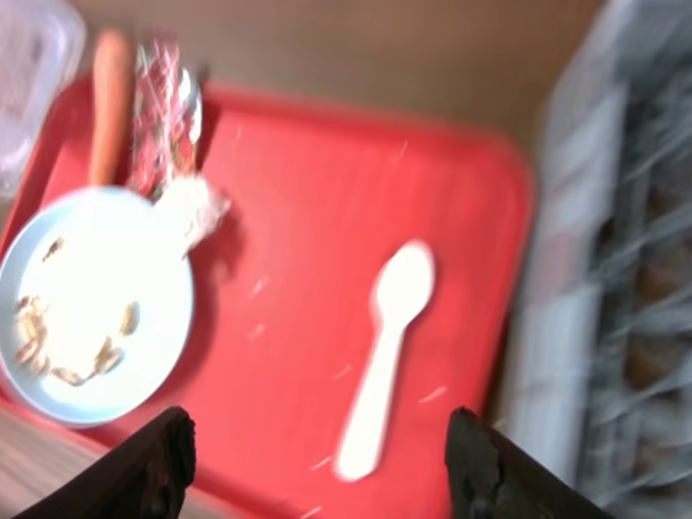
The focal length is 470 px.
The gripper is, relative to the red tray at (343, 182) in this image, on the left.
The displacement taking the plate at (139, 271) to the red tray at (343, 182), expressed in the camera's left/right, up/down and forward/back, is 16.2 cm to the right, 6.7 cm up and 2.3 cm back.
